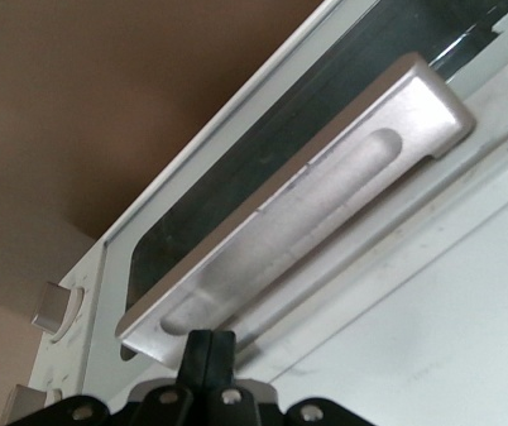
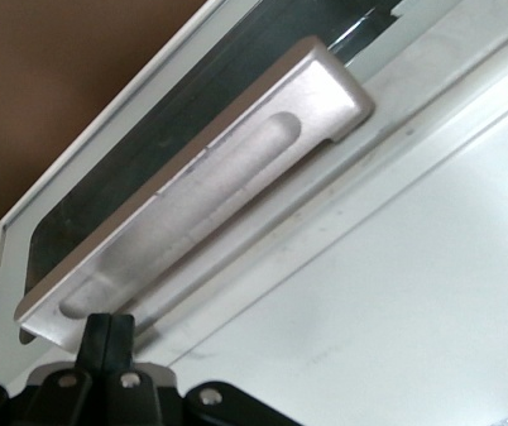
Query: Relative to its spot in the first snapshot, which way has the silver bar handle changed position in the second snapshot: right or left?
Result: Left
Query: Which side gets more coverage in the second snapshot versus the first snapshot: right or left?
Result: Right
